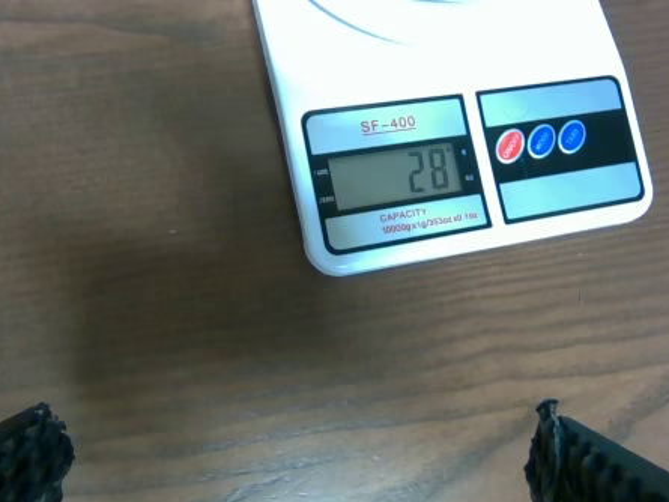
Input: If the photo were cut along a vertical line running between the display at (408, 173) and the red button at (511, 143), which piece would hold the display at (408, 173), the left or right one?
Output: Left
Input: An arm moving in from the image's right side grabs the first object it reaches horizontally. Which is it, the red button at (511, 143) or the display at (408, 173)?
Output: The red button
